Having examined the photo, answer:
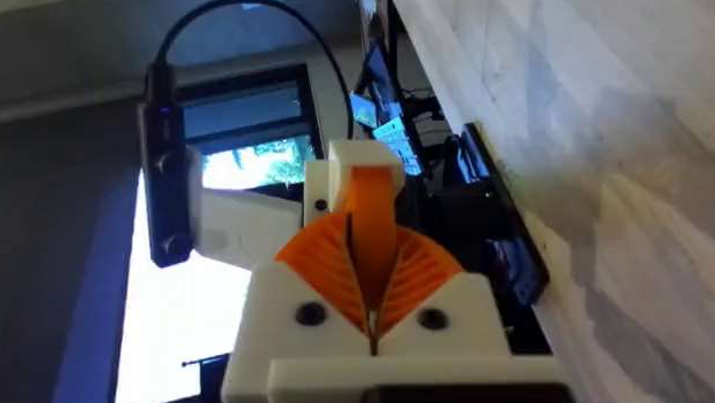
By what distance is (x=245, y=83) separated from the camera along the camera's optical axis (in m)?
3.42

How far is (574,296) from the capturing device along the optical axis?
0.33 m

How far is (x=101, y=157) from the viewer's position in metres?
3.15

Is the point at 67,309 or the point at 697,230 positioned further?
the point at 67,309

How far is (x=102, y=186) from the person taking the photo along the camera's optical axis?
3018 mm

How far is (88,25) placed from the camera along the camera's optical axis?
3.08 m

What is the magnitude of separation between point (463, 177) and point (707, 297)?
33.6 cm

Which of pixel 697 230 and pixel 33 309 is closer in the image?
pixel 697 230

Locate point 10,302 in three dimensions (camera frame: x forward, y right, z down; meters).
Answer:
(2.602, -2.113, 0.617)

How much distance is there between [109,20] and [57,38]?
0.43 meters

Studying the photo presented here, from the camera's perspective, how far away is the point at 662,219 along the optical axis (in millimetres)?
221

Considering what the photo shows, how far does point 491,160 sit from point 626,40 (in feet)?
0.77

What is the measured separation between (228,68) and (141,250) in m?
1.61

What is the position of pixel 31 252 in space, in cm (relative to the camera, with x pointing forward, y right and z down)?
(276.9, -212.0, 32.9)

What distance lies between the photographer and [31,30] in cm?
306.2

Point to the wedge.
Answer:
(366, 202)

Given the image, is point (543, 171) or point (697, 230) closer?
point (697, 230)

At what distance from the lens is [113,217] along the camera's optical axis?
2889 millimetres
